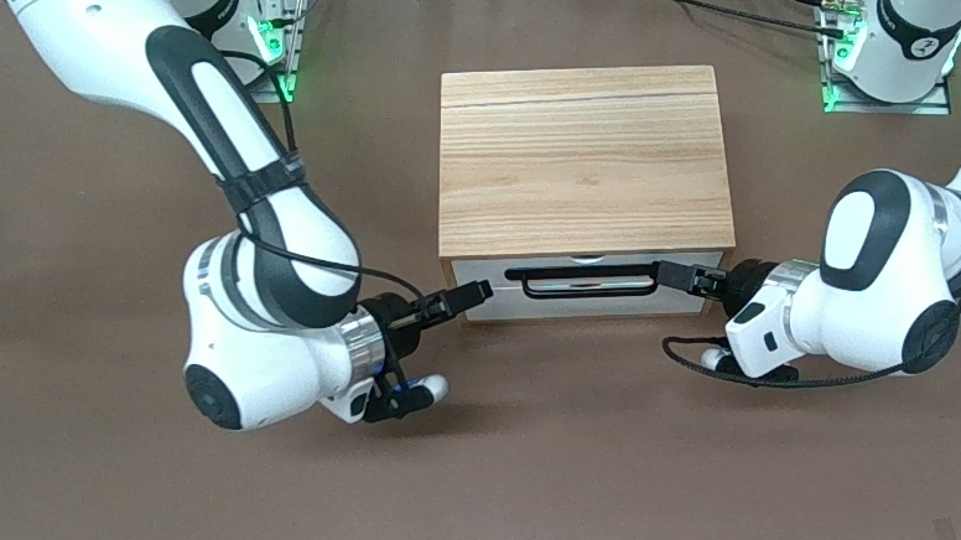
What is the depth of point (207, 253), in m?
0.71
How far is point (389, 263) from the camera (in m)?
1.18
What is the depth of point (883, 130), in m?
1.24
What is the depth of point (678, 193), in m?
0.96
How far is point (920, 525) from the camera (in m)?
1.05
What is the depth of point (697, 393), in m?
1.11
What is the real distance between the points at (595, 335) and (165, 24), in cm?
66.3
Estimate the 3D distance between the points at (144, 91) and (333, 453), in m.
0.57
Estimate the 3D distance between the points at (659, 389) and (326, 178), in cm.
59.5
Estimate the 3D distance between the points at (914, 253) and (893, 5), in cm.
63.8
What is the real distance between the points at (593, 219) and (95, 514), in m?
0.75
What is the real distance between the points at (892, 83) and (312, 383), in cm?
98.5
